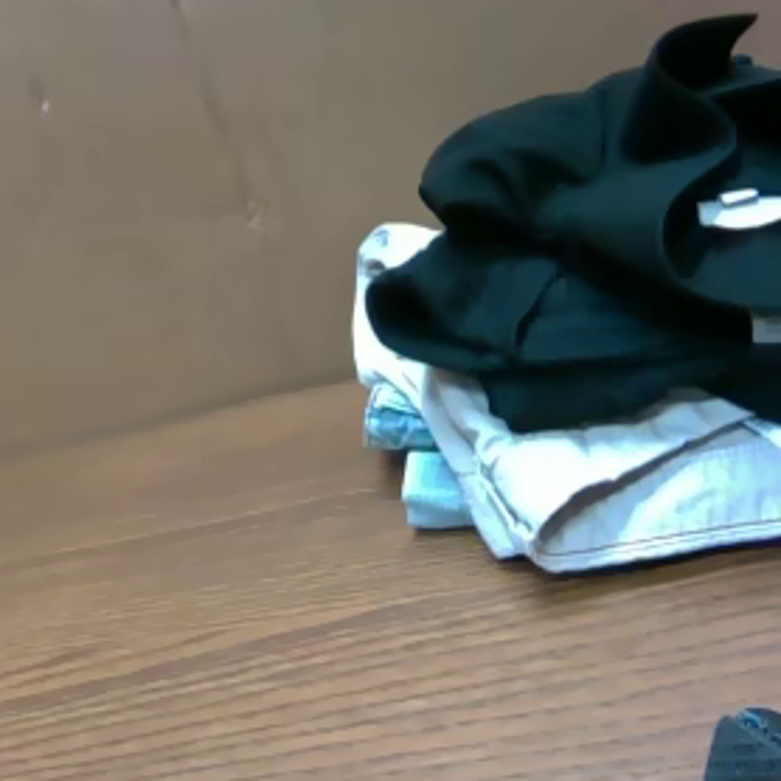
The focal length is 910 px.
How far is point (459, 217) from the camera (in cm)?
38.9
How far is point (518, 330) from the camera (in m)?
0.369
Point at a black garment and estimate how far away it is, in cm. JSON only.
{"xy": [577, 296], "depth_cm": 36.6}
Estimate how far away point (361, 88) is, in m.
0.545
